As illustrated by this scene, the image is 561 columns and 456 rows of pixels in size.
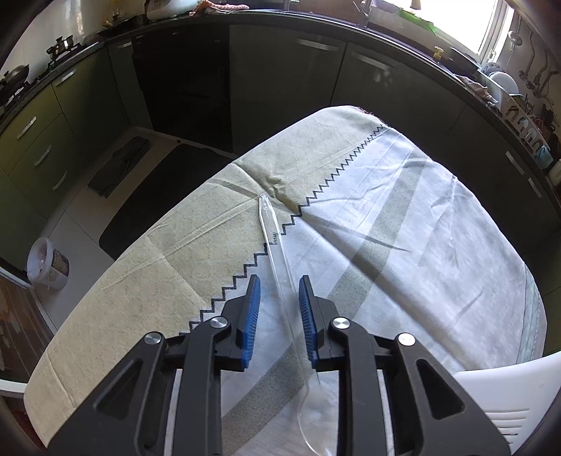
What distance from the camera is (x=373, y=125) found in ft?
0.753

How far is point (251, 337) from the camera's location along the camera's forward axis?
0.264 feet

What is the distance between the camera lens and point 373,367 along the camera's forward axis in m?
0.053

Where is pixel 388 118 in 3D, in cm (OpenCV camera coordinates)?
(35.1, -35.6, 55.8)

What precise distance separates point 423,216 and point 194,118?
3.527 ft

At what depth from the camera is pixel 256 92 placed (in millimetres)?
681

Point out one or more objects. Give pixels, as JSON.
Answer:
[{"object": "clear plastic spoon", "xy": [277, 253]}, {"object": "small bin", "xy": [47, 263]}]

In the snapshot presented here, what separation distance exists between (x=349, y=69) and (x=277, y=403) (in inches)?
28.50

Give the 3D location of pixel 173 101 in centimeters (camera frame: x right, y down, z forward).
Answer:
(-52.5, -63.9, 84.8)

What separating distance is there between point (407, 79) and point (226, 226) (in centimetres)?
64.9

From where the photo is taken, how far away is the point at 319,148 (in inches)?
7.60

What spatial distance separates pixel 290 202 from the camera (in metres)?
0.158

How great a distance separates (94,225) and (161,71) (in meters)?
0.869

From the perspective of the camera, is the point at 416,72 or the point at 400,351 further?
the point at 416,72

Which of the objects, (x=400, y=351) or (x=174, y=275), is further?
(x=174, y=275)

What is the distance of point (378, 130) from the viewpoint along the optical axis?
226 mm

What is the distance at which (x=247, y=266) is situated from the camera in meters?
0.133

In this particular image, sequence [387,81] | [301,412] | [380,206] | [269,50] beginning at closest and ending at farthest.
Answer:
[301,412] < [380,206] < [387,81] < [269,50]
